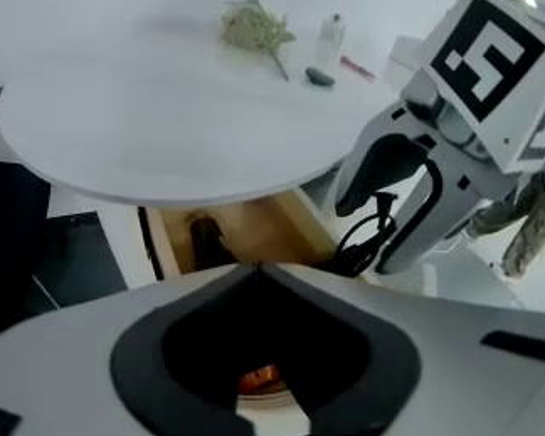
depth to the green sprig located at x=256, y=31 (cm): 41
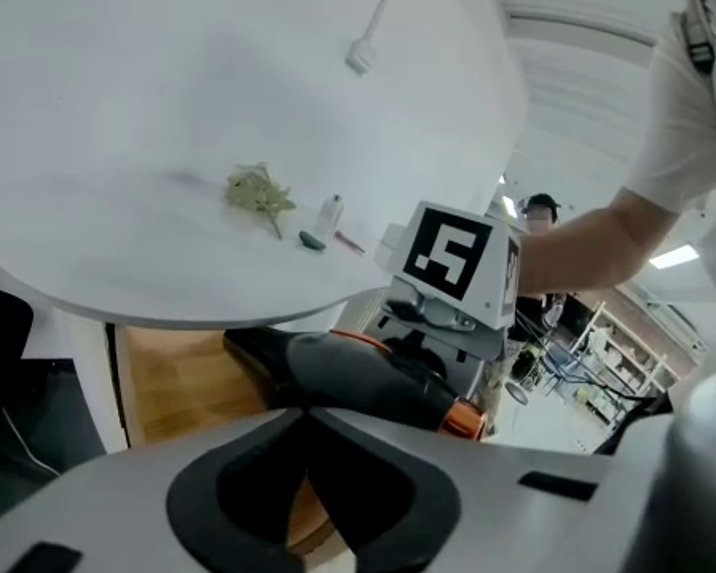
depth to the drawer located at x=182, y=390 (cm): 28
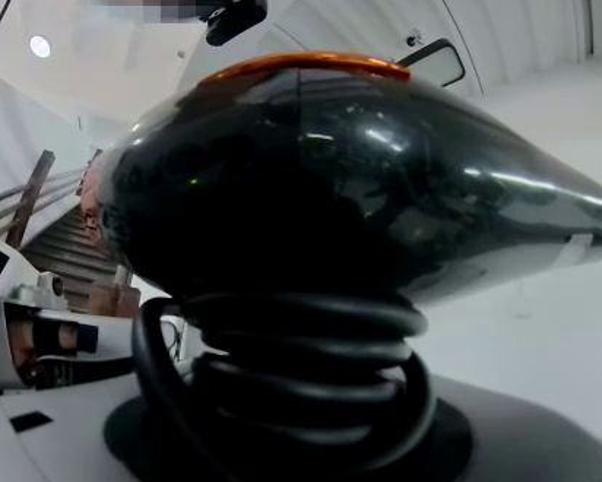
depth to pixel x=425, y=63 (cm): 67
